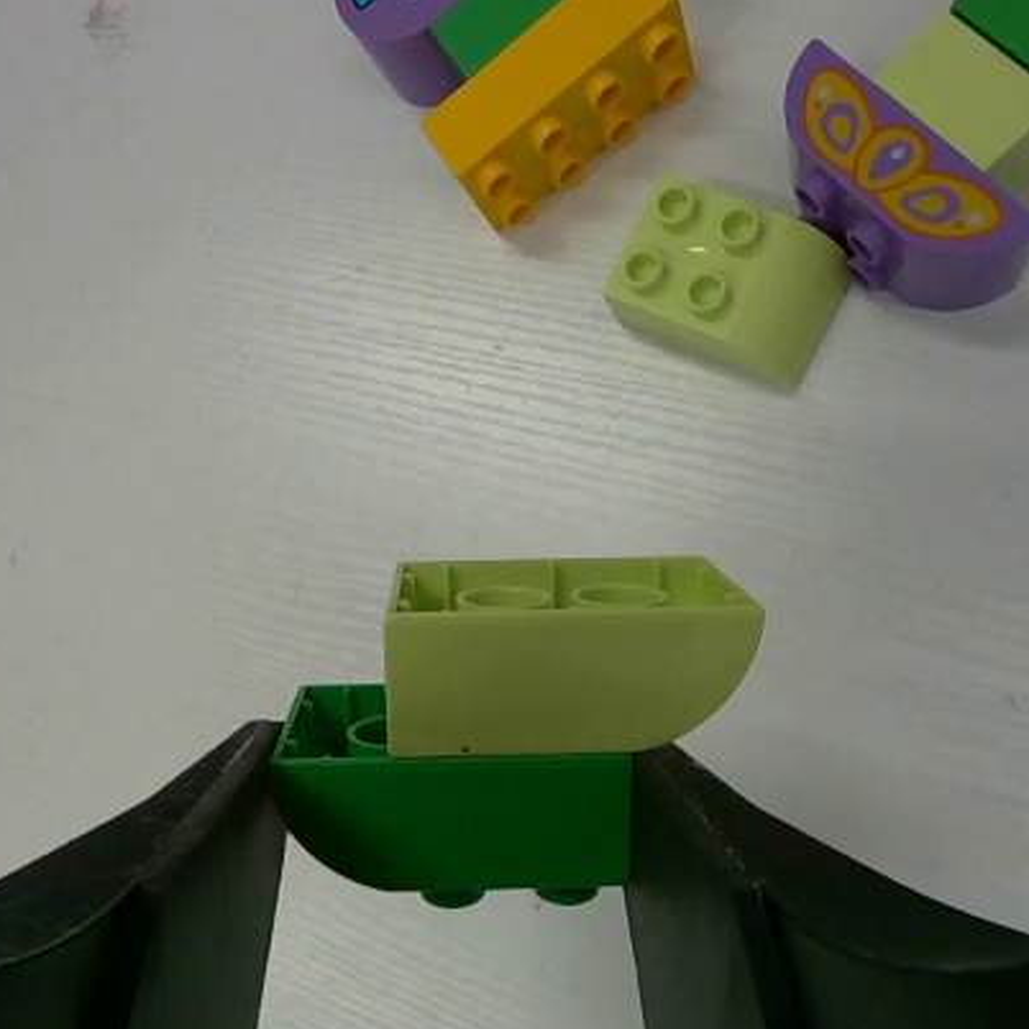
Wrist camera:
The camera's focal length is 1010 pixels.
Input: If a crop mistakenly cut the small light green brick at pixel (728,280) out of the photo, which half was removed, left or right?
Output: right
Input: If pixel rows were numbered from the bottom of the photo upward, which of the small light green brick at pixel (728,280) or the light green lego at pixel (574,656) would sit on a higher-numbered row?
Output: the small light green brick
Input: After a horizontal flip of the picture, which one should I tell a viewer is the rightmost, the small light green brick at pixel (728,280) or the dark green lego at pixel (459,820)?
Output: the dark green lego
Input: Would an on-camera flash light the light green lego at pixel (574,656) more strongly than the yellow-orange brick at pixel (566,101)?
Output: yes
